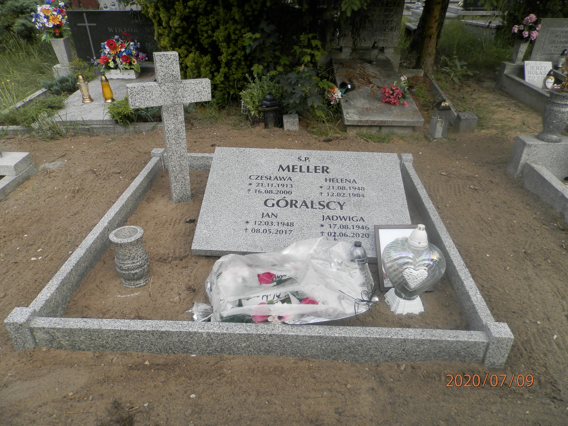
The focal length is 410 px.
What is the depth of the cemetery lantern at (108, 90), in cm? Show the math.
Edge pixels: (102, 74), (110, 102)
Actual size ≈ 31.1 cm
Size in pixels = sqrt((110 - 102)^2 + (102 - 74)^2) = 29 px
Distance from the camera = focal length * actual size / size in pixels = 410 * 31.1 / 29 = 439.7 cm
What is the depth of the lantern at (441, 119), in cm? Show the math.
Edge pixels: (442, 99), (437, 138)
Actual size ≈ 36.0 cm
Size in pixels = sqrt((442 - 437)^2 + (138 - 99)^2) = 39 px
Distance from the camera = focal length * actual size / size in pixels = 410 * 36.0 / 39 = 378.5 cm
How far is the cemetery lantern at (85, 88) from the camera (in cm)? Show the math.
Edge pixels: (79, 73), (88, 103)
Actual size ≈ 32.5 cm
Size in pixels = sqrt((88 - 79)^2 + (103 - 73)^2) = 31 px
Distance from the camera = focal length * actual size / size in pixels = 410 * 32.5 / 31 = 429.8 cm
